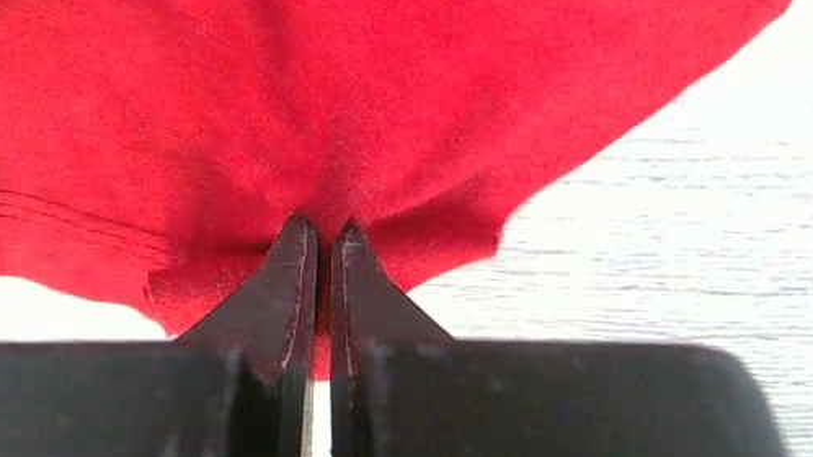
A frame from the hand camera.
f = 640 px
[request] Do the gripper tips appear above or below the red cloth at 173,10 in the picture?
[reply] In the picture, the gripper tips are below the red cloth at 173,10.
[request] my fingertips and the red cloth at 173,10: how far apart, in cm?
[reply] I estimate 6.5 cm.
